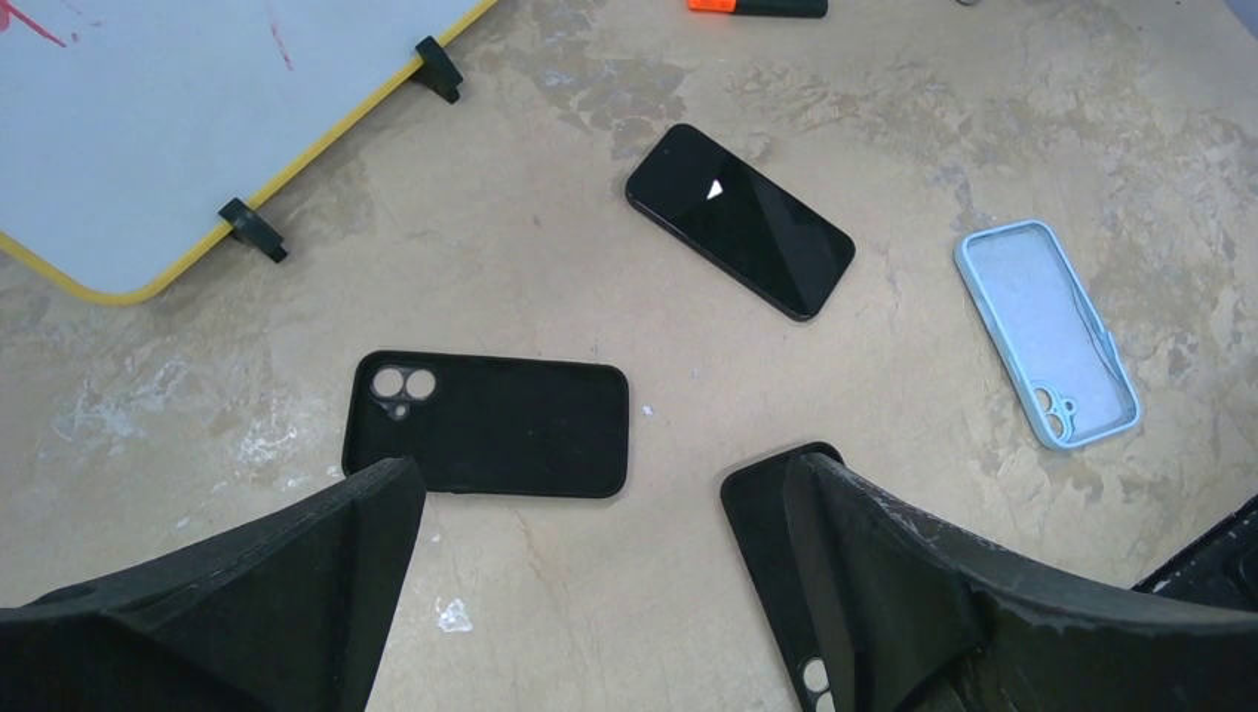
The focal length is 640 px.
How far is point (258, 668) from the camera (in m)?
0.084
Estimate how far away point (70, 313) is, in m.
0.344
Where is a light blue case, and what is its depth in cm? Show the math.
Position in the image: (1042, 319)
Opposite edges: (1000, 227), (1097, 437)
Size in pixels = √((1097 - 1000)² + (437 - 227)²) = 231 px
Real size ≈ 15.3 cm
Depth = focal length · real size / size in pixels = 640 · 15.3 / 231 = 42.4 cm
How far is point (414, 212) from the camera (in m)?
0.388
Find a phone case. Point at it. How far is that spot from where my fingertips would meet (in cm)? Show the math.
Where the fingertips would meet: at (604, 470), depth ≈ 14.8 cm
Phone case: at (516, 423), depth ≈ 35.6 cm
Ahead = object depth - fingertip depth = 35.6 - 14.8 = 20.8 cm
Right of the fingertips ≈ -6.0 cm
Down from the fingertips ≈ 0.9 cm
Straight-line distance = √(ahead² + right² + down²) = √(20.8² + (-6.0)² + 0.9²) = 21.7 cm
